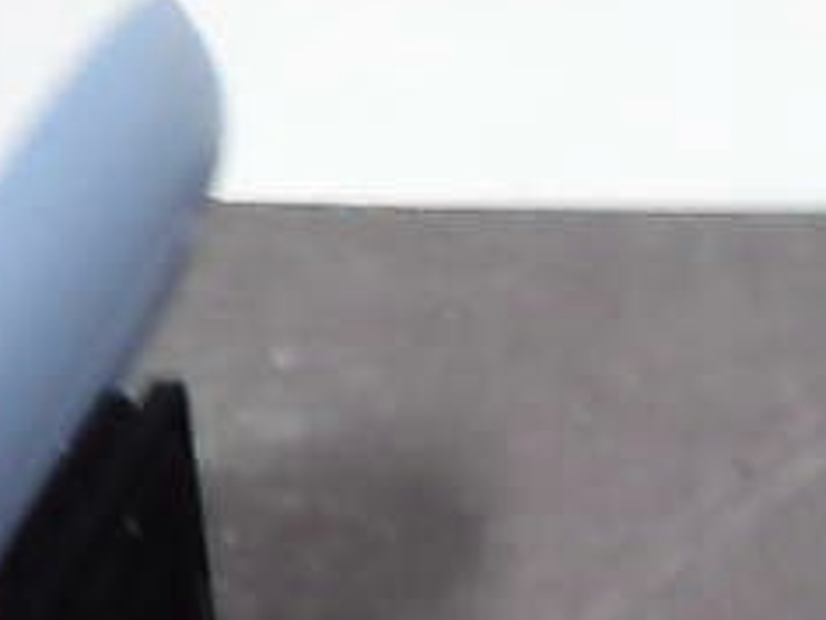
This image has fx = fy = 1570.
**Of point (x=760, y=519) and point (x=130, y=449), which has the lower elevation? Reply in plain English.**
It's point (x=760, y=519).

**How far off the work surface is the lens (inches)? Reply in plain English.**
The camera is at 9.6 in.

